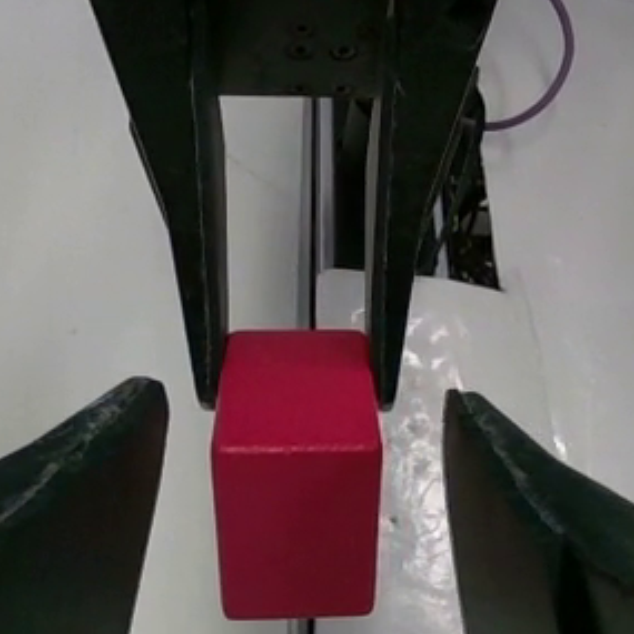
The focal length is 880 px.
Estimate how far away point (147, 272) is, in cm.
56.6
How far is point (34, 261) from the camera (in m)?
0.556
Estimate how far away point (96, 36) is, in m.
0.681
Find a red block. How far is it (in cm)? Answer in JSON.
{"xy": [296, 454], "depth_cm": 15.1}
